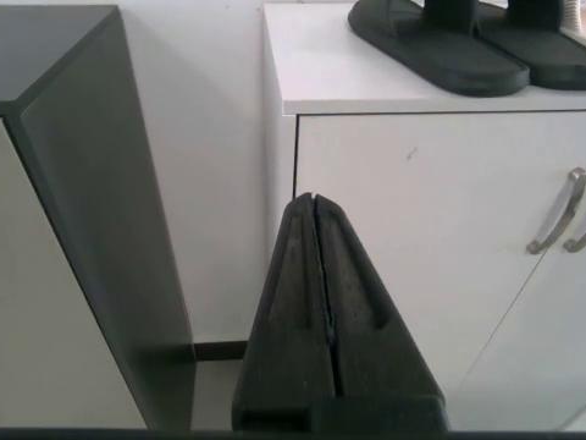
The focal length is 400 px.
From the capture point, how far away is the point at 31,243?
327mm

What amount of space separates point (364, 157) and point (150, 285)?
1.266 ft

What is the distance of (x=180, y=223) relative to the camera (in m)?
0.678

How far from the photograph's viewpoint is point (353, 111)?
1.082 feet

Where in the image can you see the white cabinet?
(427, 245)

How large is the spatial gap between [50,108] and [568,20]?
51.4cm

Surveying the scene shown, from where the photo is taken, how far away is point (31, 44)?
1.164ft

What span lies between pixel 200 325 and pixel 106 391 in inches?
15.15

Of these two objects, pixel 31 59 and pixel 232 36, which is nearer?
pixel 31 59

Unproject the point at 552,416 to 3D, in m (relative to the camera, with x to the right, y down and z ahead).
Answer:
(0.456, 0.345, 0.708)

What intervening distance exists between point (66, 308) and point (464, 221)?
39.7cm

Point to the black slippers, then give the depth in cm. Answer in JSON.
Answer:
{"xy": [465, 44], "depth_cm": 37.3}

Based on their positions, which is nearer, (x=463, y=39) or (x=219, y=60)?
(x=463, y=39)

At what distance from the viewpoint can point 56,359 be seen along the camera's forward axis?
0.430m

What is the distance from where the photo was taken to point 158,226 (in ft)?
2.039

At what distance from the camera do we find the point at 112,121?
0.445 m

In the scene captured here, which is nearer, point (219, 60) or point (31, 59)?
point (31, 59)

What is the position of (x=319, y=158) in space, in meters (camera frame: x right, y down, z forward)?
(0.021, -0.052, 0.337)

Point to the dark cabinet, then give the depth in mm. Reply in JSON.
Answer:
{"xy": [1, 55], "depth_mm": 337}

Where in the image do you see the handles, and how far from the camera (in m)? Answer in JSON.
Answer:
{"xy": [569, 212], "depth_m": 0.380}

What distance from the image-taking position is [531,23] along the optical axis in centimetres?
43.0
